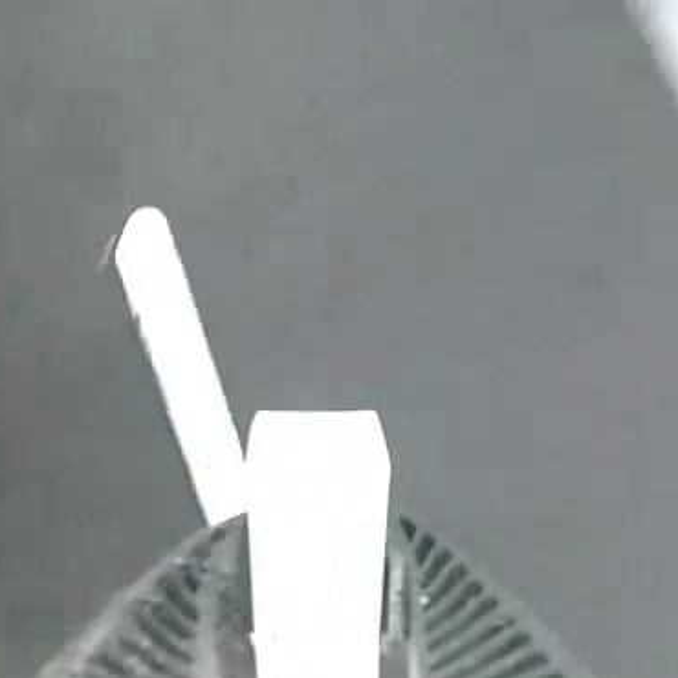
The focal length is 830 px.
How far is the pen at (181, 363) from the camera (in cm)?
23.1
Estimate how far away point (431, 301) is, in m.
0.274
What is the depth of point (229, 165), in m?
0.253
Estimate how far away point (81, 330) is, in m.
0.230
